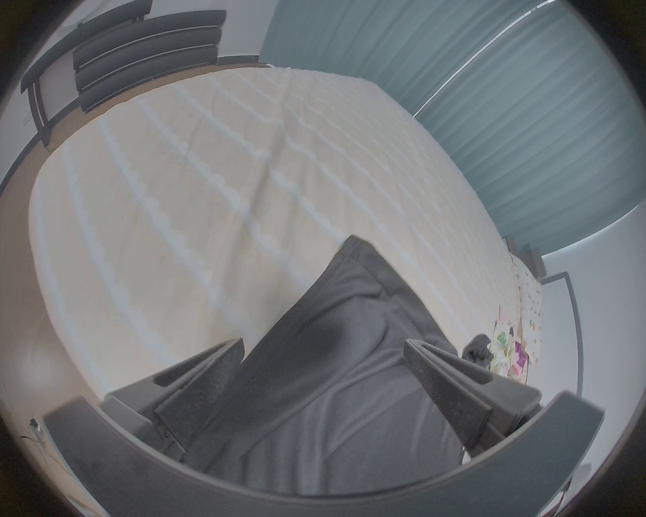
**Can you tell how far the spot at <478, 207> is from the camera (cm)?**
73.4 cm.

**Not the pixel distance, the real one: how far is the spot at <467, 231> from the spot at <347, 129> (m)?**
0.500 m.

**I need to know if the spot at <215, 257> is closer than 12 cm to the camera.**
No.

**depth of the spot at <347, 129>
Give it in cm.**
34.2 cm.

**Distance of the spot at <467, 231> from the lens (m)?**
0.484 m.

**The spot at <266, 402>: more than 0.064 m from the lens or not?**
Yes.

